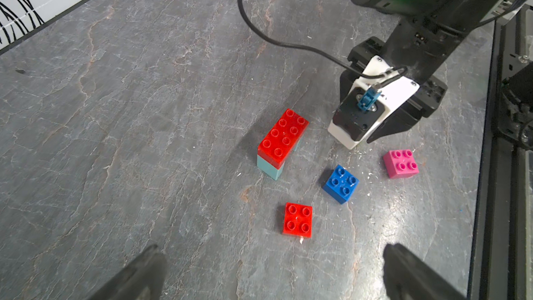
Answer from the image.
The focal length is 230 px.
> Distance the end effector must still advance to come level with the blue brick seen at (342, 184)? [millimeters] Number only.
165
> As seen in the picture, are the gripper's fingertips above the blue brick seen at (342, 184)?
no
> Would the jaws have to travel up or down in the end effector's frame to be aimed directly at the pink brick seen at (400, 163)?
down
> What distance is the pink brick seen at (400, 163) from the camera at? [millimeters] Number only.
307
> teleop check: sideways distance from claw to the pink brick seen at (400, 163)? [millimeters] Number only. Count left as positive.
-166
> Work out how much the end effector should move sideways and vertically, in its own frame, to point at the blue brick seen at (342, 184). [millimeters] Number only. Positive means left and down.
(-86, 111)
